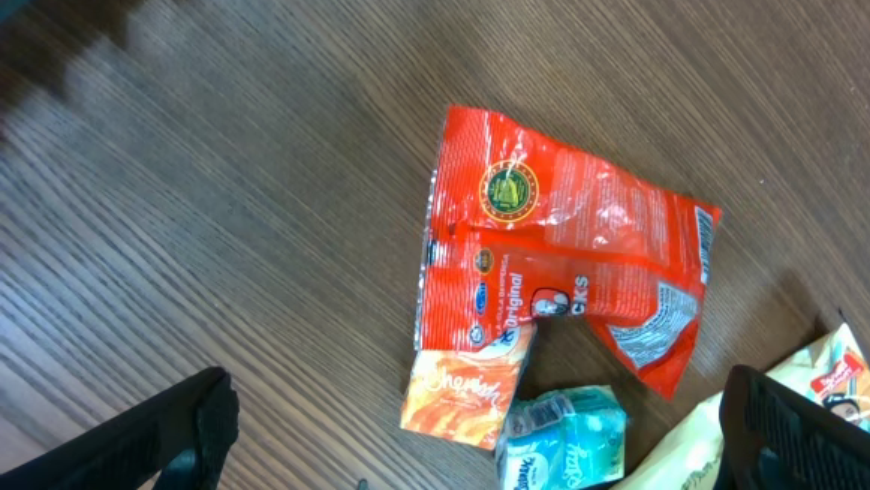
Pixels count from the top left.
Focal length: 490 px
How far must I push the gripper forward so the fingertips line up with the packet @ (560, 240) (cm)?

Approximately 12.4 centimeters.

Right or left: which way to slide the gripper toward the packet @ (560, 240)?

Right, as far as I can tell.

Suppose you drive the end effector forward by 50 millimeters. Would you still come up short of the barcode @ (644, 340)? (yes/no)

yes

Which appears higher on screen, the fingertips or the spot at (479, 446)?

The fingertips are higher in the photo.

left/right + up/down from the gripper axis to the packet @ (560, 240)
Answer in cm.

The sideways and vertical offset from the gripper's axis to the packet @ (560, 240) is 3.7 centimeters to the right and 3.3 centimeters down.

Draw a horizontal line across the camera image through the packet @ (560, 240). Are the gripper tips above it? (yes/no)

No.

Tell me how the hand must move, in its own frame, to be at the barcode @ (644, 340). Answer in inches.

Move 3.0 inches to the right, 2.9 inches down and 4.1 inches forward.

